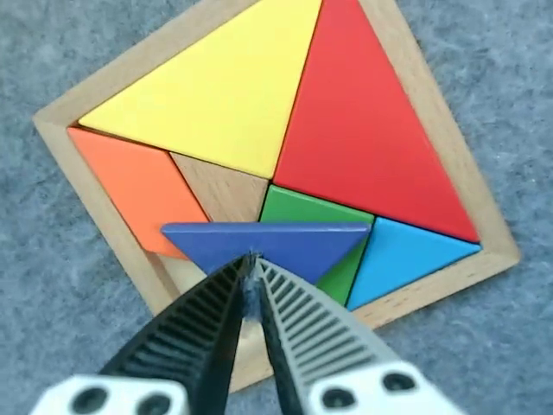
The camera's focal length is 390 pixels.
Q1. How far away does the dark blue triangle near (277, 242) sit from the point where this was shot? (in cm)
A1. 12.2

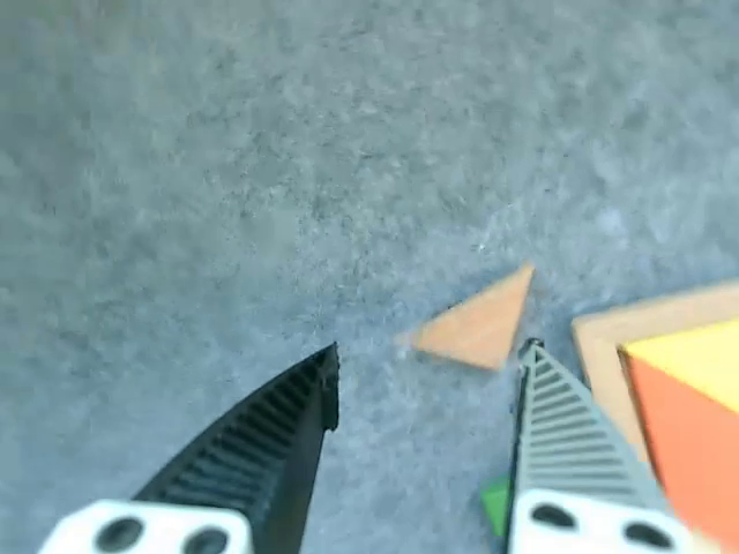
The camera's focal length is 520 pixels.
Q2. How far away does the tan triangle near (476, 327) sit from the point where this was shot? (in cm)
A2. 16.8

